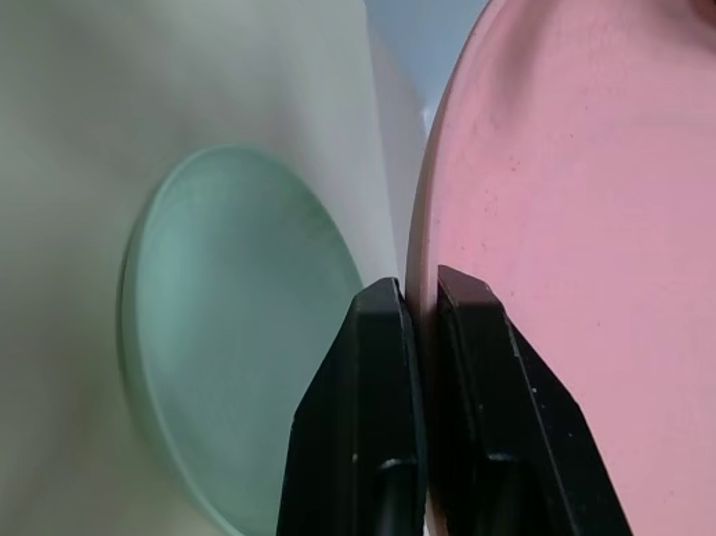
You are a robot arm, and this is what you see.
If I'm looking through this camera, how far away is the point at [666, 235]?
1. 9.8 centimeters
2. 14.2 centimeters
2
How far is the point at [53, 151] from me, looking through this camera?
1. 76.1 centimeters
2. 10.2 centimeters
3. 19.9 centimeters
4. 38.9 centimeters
3
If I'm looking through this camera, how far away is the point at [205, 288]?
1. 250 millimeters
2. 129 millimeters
1
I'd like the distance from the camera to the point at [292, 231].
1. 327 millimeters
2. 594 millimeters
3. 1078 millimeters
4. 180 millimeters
1
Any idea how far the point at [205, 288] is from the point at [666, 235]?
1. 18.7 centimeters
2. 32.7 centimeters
1
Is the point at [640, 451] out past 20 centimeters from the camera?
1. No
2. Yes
1
